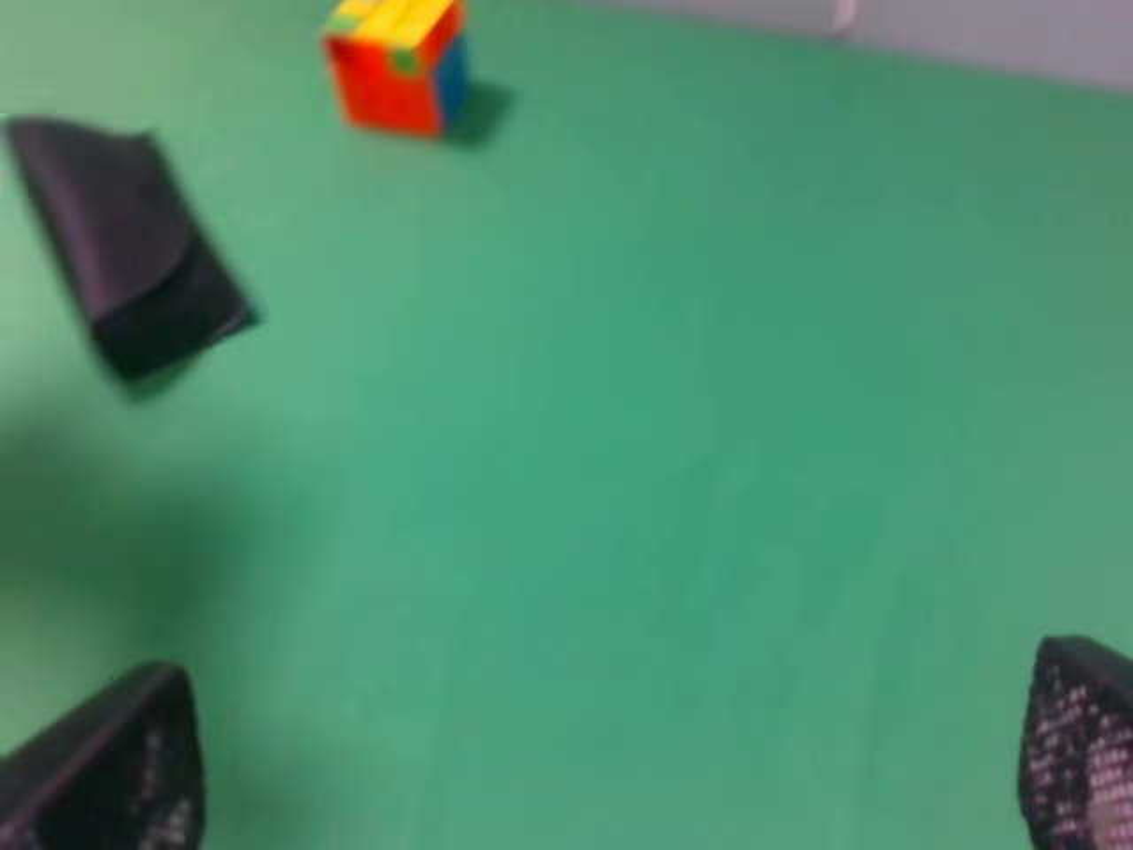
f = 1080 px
Bucketing x into two bins where bin 0 is the left half, which does the pouch fall in, column 0 or column 1? Column 0.
Which border of the image, left or right, is farther from the pouch? Right.
